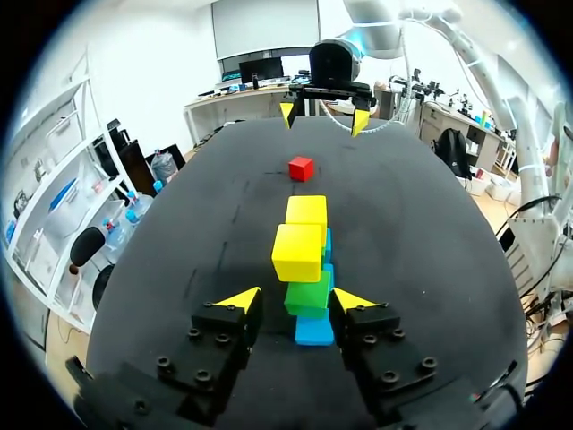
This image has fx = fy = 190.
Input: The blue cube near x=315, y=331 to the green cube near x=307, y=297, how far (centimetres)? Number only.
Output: 3.5
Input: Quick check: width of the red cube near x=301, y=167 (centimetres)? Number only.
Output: 4.3
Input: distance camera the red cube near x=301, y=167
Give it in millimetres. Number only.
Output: 304
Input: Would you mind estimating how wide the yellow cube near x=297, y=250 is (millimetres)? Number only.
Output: 30
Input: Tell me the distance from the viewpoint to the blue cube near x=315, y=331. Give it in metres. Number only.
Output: 0.129
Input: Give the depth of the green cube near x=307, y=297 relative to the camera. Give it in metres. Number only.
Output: 0.123
